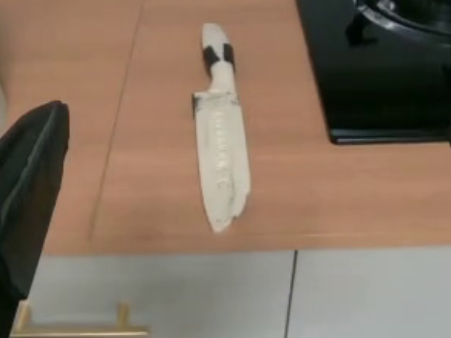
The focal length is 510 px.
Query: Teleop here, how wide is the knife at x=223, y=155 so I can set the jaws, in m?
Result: roughly 0.040 m
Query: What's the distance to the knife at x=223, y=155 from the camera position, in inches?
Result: roughly 16.6 in
